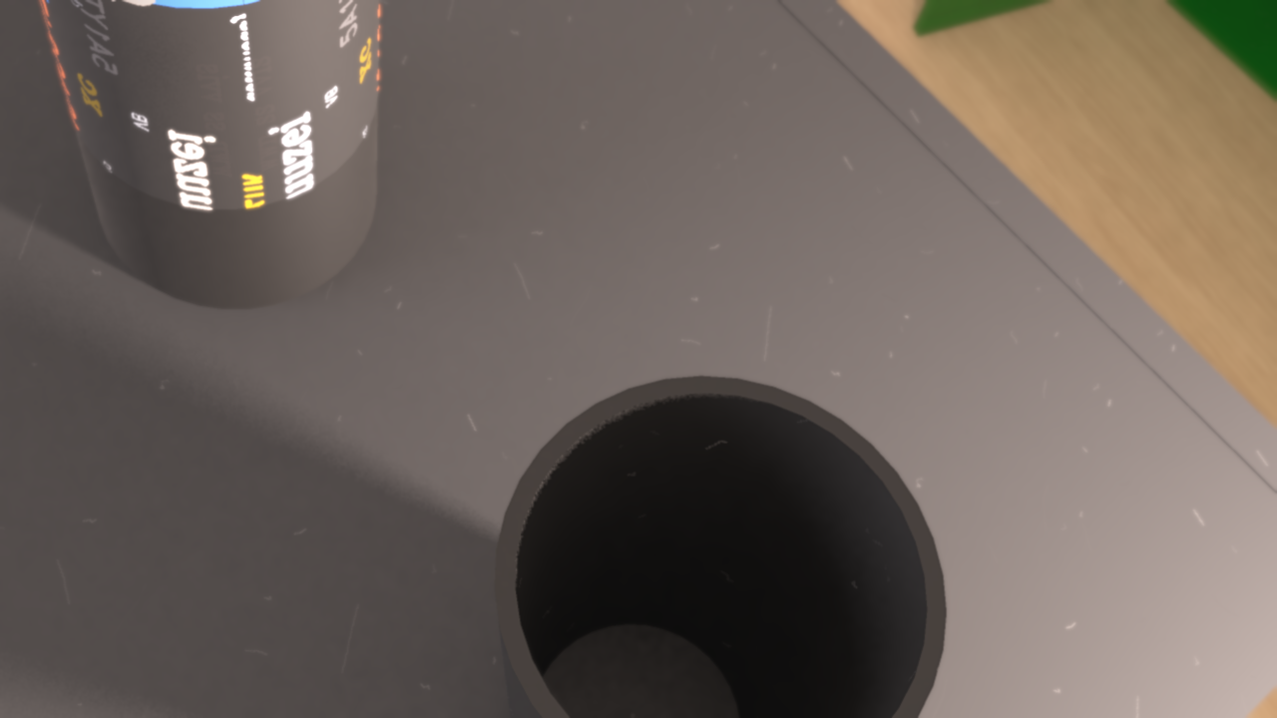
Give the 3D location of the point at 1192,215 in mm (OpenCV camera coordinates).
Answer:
(601, -155, 1736)

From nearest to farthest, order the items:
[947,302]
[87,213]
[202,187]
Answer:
[202,187] < [87,213] < [947,302]

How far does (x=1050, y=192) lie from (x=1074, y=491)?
1.43m

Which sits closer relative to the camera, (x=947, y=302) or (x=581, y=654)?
(x=581, y=654)

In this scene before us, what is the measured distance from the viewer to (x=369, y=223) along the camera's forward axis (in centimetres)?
35.3

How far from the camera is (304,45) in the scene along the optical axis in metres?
0.27

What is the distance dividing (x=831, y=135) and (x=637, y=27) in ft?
0.18

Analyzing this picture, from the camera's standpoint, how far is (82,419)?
0.32 meters

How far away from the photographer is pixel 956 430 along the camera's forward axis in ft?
1.16

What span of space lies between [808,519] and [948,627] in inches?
3.19

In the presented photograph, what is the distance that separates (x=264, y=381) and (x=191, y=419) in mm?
17

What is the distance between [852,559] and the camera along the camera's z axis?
0.26 m

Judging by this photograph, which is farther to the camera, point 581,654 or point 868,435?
point 868,435

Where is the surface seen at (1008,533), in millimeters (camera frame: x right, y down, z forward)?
(80, 37, 344)

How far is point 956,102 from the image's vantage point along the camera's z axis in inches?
69.19

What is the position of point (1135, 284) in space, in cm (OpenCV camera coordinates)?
(52.3, -7.8, 168.3)

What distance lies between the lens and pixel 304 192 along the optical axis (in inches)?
12.23

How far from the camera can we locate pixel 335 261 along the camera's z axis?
343mm

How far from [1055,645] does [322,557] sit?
0.15m

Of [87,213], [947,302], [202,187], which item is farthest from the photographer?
[947,302]

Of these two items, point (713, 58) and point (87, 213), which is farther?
point (713, 58)

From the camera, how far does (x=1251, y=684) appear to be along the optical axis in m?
0.34

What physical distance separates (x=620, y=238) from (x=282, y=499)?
0.10 metres
